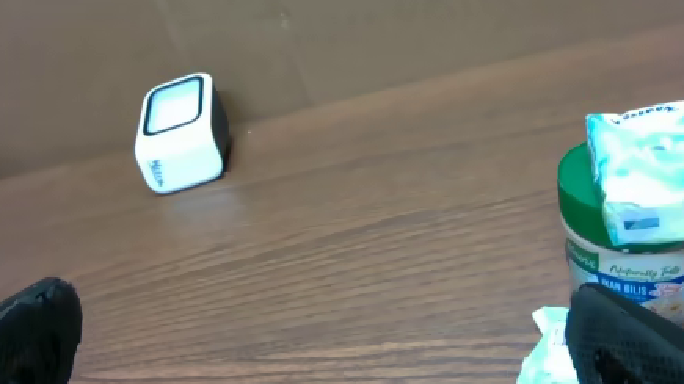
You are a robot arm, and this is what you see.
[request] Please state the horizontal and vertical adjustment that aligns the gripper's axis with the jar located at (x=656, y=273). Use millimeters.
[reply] 141 millimeters right, then 79 millimeters down
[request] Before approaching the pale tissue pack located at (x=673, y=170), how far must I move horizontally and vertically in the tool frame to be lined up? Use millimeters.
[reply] 136 millimeters right, then 29 millimeters down
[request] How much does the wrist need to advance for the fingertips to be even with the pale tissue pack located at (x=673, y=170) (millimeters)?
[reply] 102 millimeters
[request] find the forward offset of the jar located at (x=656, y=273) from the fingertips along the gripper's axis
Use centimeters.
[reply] 9.9 centimeters
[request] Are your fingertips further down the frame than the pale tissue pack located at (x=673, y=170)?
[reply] yes
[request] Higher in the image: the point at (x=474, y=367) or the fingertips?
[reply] the fingertips
